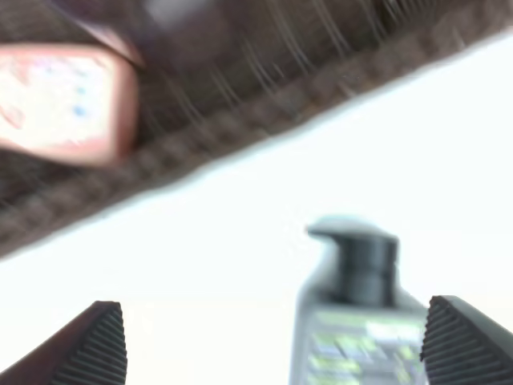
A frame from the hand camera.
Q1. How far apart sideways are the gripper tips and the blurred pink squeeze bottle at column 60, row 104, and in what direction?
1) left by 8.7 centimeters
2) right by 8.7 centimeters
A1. 1

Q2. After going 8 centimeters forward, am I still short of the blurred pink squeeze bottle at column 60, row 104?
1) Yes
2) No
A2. 1

